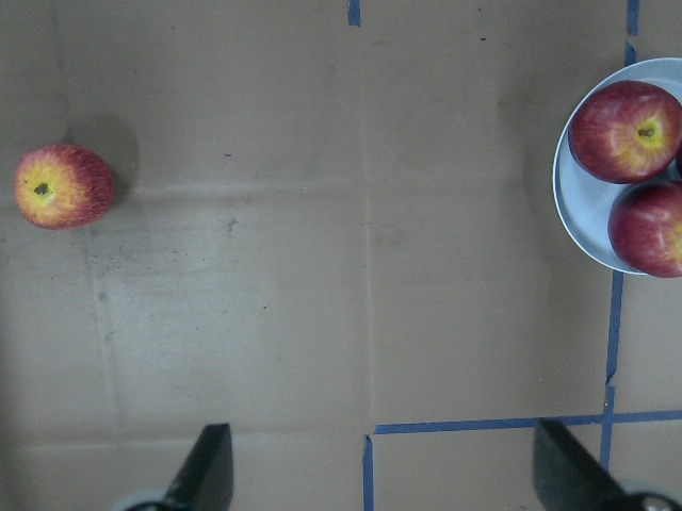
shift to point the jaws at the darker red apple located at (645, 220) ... Right: 22.7 cm and up: 6.2 cm.
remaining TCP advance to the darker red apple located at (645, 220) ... 24.3 cm.
